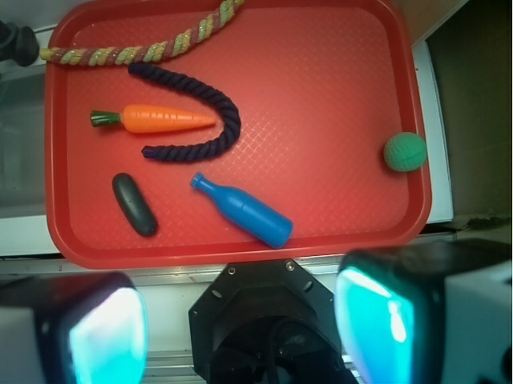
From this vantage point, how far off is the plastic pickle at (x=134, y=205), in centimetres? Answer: 26.7 cm from the camera.
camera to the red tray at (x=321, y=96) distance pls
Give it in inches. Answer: About 11.5 in from the camera.
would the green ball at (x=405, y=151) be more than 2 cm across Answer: Yes
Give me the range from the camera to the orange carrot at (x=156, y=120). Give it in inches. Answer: 10.5 in, roughly.
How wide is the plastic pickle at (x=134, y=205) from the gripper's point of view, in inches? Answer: 1.0 in wide.
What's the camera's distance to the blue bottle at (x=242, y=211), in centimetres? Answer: I'd say 25.9 cm.
